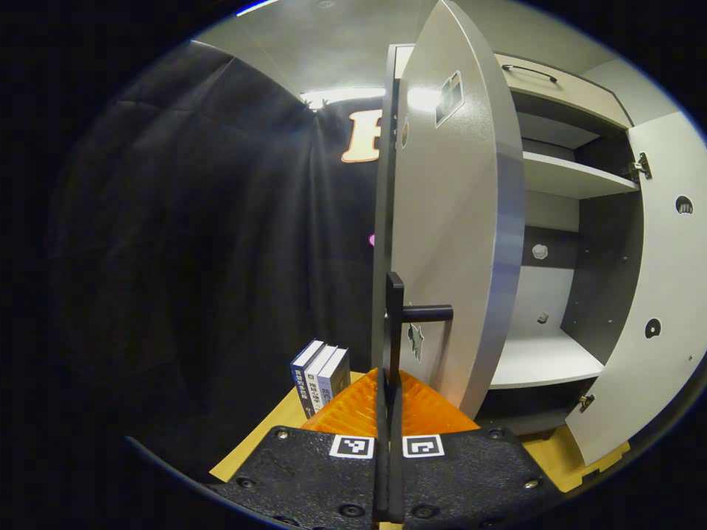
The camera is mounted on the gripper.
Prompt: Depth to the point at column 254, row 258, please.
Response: approximately 730 mm

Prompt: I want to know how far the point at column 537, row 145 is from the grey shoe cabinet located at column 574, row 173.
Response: approximately 272 mm

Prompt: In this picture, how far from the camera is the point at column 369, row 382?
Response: approximately 118 mm

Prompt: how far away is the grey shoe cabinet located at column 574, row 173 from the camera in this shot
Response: approximately 237 mm

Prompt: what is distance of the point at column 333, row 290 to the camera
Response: approximately 938 mm

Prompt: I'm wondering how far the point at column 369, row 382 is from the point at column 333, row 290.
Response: approximately 826 mm

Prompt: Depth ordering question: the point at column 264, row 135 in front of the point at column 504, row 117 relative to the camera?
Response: no

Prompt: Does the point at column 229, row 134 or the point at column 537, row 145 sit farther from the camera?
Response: the point at column 229, row 134

